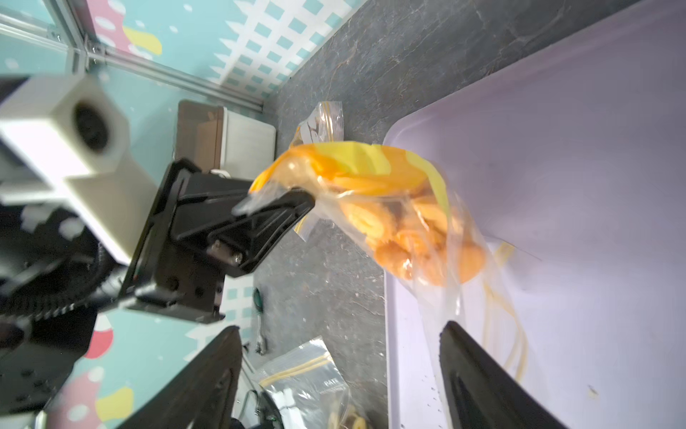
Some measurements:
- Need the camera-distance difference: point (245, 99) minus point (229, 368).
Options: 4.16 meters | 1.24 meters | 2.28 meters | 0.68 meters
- 0.68 meters
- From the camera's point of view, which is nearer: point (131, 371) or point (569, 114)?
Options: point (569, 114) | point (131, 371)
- point (569, 114)
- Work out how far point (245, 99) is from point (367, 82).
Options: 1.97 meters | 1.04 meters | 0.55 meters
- 0.55 meters
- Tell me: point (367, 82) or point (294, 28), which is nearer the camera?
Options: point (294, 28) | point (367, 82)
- point (367, 82)
